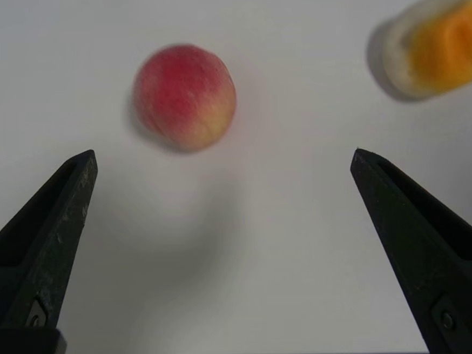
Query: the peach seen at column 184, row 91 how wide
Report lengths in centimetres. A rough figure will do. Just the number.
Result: 7
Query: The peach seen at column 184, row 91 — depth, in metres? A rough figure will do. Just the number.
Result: 0.22
